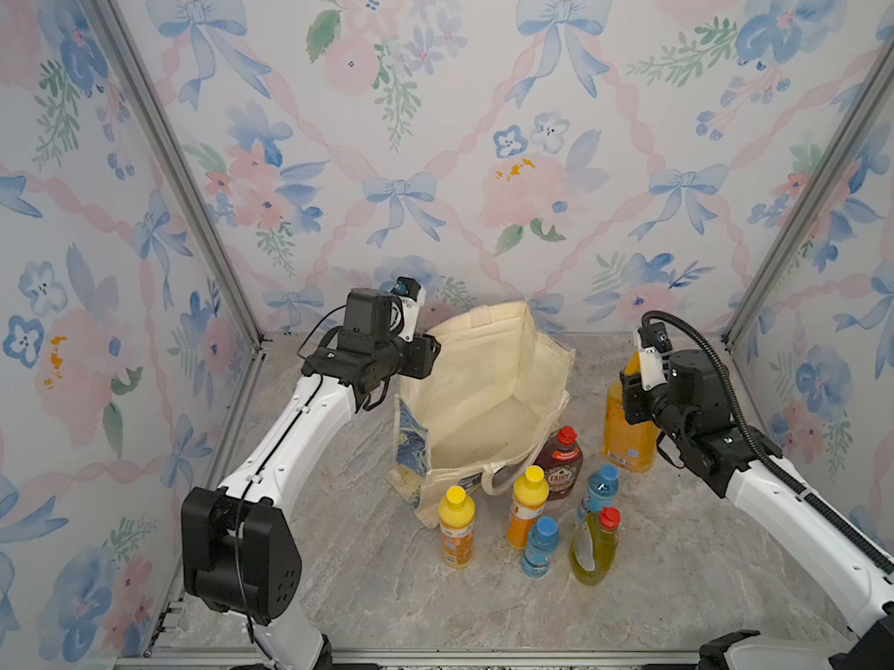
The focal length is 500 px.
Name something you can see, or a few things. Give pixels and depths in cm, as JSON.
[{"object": "dark red soap bottle", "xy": [561, 465], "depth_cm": 87.2}, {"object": "green soap bottle red cap", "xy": [594, 547], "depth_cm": 78.2}]
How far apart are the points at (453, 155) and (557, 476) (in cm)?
62.5
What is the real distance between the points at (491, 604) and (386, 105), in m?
0.88
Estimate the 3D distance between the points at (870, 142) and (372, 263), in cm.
94.8
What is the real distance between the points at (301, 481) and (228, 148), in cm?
71.2
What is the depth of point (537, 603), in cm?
84.5
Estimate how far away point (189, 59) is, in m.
0.80
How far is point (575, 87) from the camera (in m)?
0.85
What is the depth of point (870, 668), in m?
0.42
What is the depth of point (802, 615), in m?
0.83
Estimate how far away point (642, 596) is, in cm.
85.4
